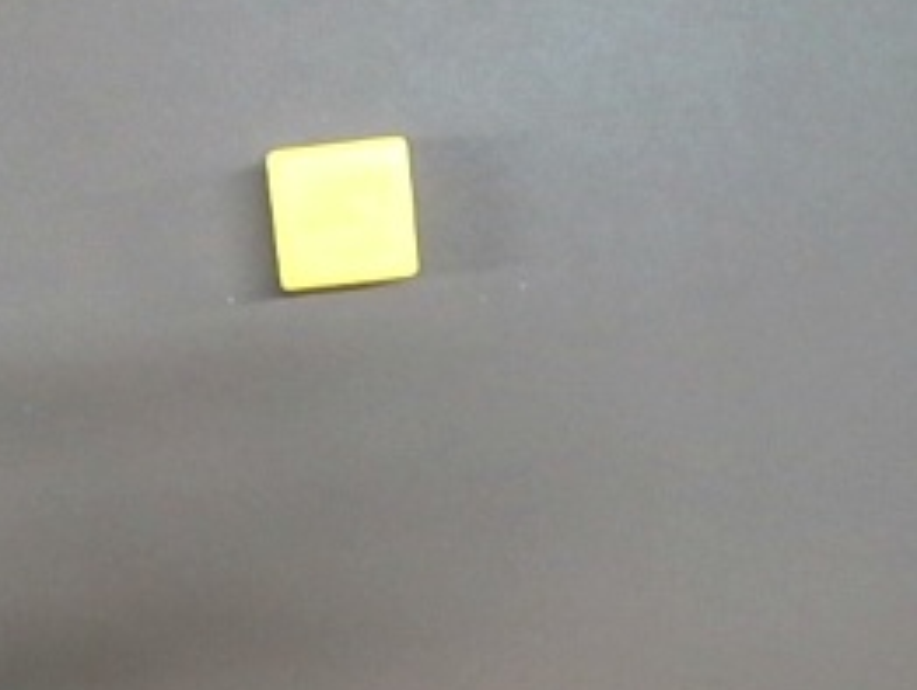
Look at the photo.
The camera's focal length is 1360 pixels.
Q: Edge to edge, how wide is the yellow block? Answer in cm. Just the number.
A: 4.9
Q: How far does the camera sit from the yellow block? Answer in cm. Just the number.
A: 48.7
